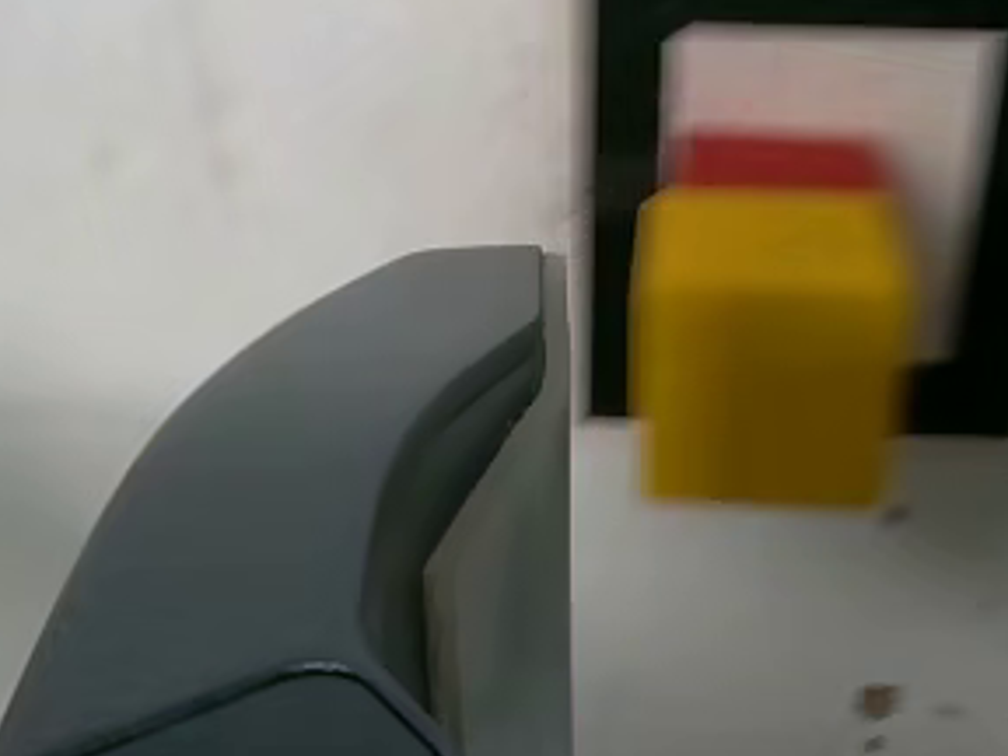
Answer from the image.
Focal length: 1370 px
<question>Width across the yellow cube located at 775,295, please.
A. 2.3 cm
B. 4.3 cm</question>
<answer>B. 4.3 cm</answer>
